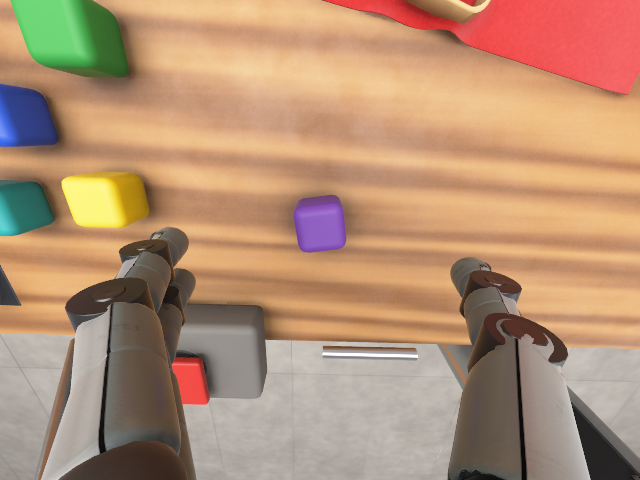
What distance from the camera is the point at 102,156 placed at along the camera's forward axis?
212 mm

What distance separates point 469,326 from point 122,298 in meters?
0.111

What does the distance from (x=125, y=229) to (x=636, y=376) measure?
2.425 m

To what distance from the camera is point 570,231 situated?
24.0 cm

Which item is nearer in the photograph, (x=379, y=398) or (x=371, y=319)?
(x=371, y=319)

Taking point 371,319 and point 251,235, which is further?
point 371,319

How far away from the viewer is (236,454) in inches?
66.13

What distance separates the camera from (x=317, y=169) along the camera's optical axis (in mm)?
217

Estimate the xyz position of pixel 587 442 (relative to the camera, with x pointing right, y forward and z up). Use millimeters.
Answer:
(483, 444, -366)

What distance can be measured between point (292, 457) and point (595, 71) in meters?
2.253

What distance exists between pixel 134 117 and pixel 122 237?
114 millimetres

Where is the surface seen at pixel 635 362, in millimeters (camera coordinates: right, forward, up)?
(1734, 1352, -673)

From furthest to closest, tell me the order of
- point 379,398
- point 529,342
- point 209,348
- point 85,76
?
point 379,398
point 209,348
point 85,76
point 529,342

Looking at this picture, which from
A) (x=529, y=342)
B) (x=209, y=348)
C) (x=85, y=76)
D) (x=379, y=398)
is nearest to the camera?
(x=529, y=342)

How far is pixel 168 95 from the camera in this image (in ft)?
0.638

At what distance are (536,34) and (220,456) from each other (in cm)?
237.9

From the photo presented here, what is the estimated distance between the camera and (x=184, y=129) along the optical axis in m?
0.204

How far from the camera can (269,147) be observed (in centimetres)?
20.9

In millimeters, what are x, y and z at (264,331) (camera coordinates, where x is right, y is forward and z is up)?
(-63, 278, -103)

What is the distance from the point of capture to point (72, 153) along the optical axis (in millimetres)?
211

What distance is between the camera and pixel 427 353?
1324 mm

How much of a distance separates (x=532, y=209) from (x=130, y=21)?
0.363 m

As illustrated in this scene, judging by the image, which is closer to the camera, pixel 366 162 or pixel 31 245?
pixel 366 162
